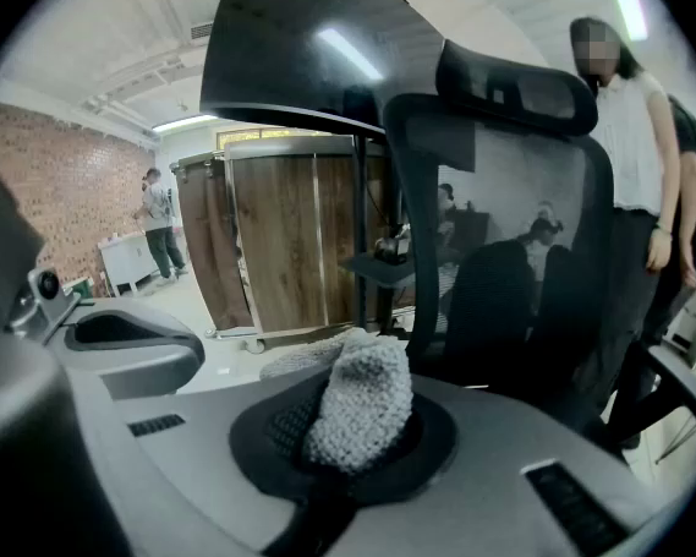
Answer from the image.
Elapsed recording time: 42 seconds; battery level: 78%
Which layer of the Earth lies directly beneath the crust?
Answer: The mantle
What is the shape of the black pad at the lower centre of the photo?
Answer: Rounded, roughly oval
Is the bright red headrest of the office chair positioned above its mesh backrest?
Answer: The headrest is above the mesh backrest, but it is black rather than bright red.
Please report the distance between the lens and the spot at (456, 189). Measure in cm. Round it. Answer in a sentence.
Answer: The picture puts the spot at (456, 189) at a depth of 23 cm.
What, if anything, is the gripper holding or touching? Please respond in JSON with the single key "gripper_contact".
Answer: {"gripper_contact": "grey knitted cloth"}
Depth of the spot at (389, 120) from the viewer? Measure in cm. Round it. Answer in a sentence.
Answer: Looking through the camera, the spot at (389, 120) is about 23 cm away.
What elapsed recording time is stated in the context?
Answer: The stated elapsed recording time is 42 seconds.
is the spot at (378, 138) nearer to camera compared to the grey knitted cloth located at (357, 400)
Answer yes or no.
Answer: No
